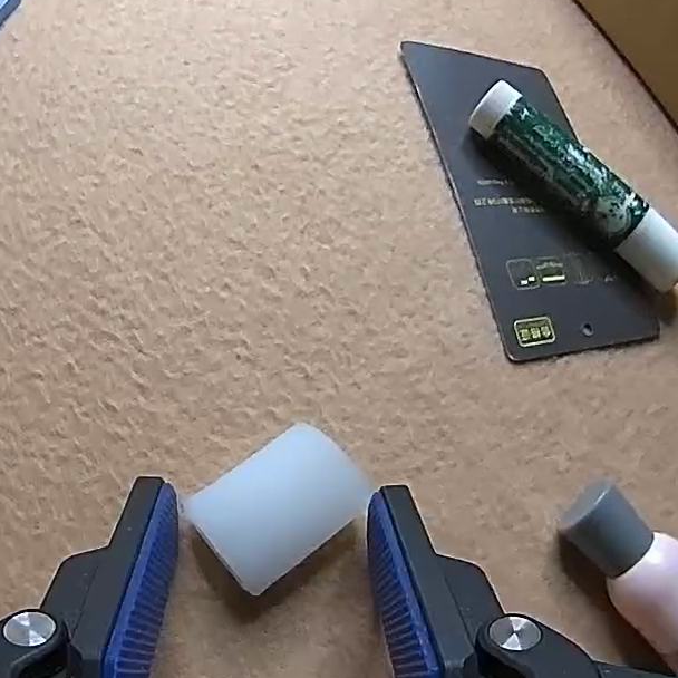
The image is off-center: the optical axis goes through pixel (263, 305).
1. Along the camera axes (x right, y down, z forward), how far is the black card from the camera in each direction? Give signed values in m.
(0.073, -0.005, 0.165)
